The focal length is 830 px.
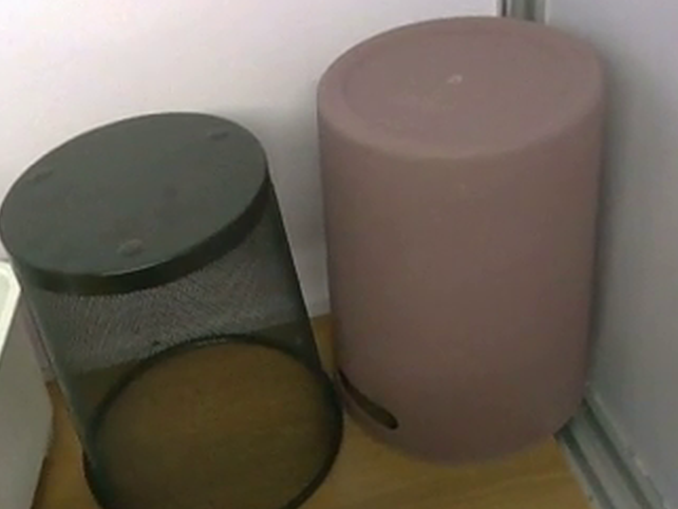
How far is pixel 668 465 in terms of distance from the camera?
0.652 m

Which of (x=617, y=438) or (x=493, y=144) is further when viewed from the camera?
(x=617, y=438)

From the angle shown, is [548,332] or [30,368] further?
[30,368]

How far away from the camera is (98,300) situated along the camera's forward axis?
1.642 feet

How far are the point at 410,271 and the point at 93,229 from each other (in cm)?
21.2

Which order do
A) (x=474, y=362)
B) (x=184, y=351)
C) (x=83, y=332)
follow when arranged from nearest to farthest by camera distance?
(x=83, y=332) → (x=474, y=362) → (x=184, y=351)

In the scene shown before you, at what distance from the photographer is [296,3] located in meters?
0.667

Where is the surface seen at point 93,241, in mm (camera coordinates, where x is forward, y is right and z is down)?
(505, -153, -8)

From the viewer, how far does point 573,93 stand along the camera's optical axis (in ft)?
1.768

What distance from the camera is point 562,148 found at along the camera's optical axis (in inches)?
20.50

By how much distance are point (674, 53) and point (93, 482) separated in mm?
543

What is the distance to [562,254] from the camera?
1.889ft

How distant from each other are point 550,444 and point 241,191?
33.8 cm

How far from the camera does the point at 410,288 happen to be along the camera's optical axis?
57.7 cm

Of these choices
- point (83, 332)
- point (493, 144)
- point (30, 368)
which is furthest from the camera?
point (30, 368)

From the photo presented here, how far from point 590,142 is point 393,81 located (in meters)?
0.135

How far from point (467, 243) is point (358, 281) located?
10.3cm

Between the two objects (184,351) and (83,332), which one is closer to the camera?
(83,332)

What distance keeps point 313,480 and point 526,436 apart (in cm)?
17.4

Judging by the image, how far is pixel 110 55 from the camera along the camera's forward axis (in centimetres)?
65.1

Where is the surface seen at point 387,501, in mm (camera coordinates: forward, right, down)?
(648, 38, 196)

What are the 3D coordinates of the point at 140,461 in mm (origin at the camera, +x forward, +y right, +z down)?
(699, -174, 181)

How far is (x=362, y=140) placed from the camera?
1.738 feet
